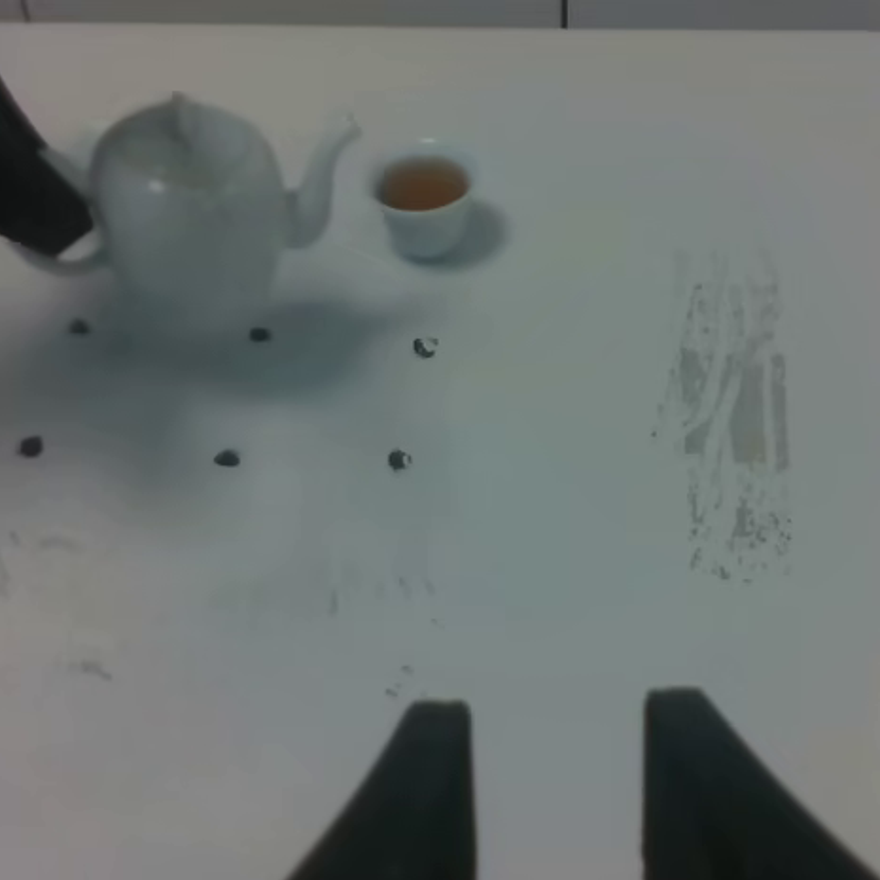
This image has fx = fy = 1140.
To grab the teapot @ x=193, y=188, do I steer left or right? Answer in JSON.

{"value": "left"}

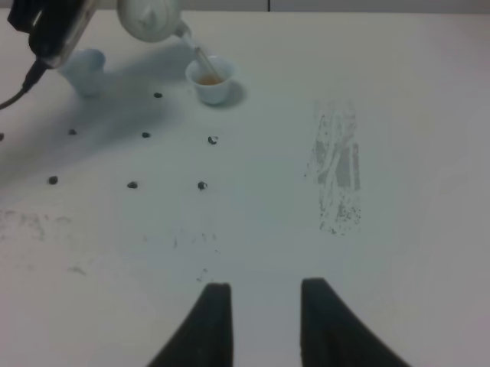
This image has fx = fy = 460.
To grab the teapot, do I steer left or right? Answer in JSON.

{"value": "left"}

